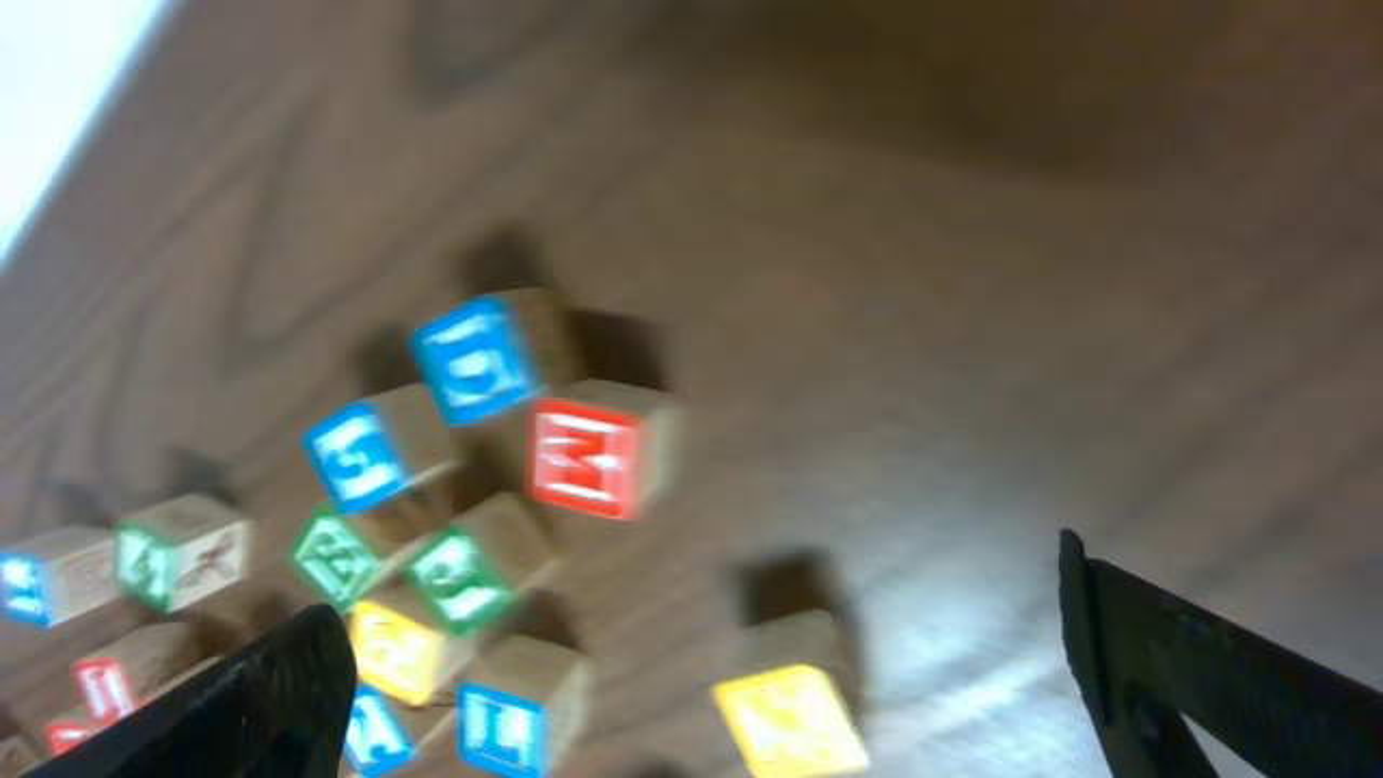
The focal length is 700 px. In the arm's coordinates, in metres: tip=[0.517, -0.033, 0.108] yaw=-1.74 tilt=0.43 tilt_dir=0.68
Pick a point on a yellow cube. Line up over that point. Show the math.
Yellow cube: pixel (781, 705)
Where the gripper would land: (815, 451)
Offset right in the picture ≈ -0.003 m
Offset up in the picture ≈ -0.064 m
Picture right, in the arm's axes = (cos(yaw), sin(yaw)) = (cos(-1.74), sin(-1.74)) = (-0.168, -0.986)
Picture up, in the arm's axes = (-sin(yaw), cos(yaw)) = (0.986, -0.168)
Move = offset right × picture right + offset up × picture up = -0.003 × (-0.168, -0.986) + (-0.064) × (0.986, -0.168) = (-0.063, 0.014) m
Goal = tip + move = (0.517, -0.033) + (-0.063, 0.014) = (0.454, -0.019) m
Distance to move = √((-0.063)² + 0.014²) = 0.065 m
Lined up to begin with (within 0.02 m)? 0.065 ≥ 0.02, so no
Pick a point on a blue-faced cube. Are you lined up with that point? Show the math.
Blue-faced cube: pixel (491, 353)
Where the gripper would land: (815, 451)
Offset right in the picture ≈ -0.086 m
Offset up in the picture ≈ 0.028 m
Picture right, in the arm's axes = (cos(yaw), sin(yaw)) = (cos(-1.74), sin(-1.74)) = (-0.168, -0.986)
Picture up, in the arm's axes = (-sin(yaw), cos(yaw)) = (0.986, -0.168)
Move = offset right × picture right + offset up × picture up = -0.086 × (-0.168, -0.986) + 0.028 × (0.986, -0.168) = (0.042, 0.080) m
Goal = tip + move = (0.517, -0.033) + (0.042, 0.080) = (0.559, 0.047) m
Distance to move = √(0.042² + 0.080²) = 0.090 m
Lined up (within 0.02 m)? 0.090 ≥ 0.02, so no
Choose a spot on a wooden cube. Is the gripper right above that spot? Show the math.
Wooden cube: pixel (59, 565)
Where the gripper would land: (815, 451)
Offset right in the picture ≈ -0.308 m
Offset up in the picture ≈ -0.071 m
Picture right, in the arm's axes = (cos(yaw), sin(yaw)) = (cos(-1.74), sin(-1.74)) = (-0.168, -0.986)
Picture up, in the arm's axes = (-sin(yaw), cos(yaw)) = (0.986, -0.168)
Move = offset right × picture right + offset up × picture up = -0.308 × (-0.168, -0.986) + (-0.071) × (0.986, -0.168) = (-0.018, 0.316) m
Goal = tip + move = (0.517, -0.033) + (-0.018, 0.316) = (0.499, 0.283) m
Distance to move = √((-0.018)² + 0.316²) = 0.317 m
Lined up (within 0.02 m)? 0.317 ≥ 0.02, so no
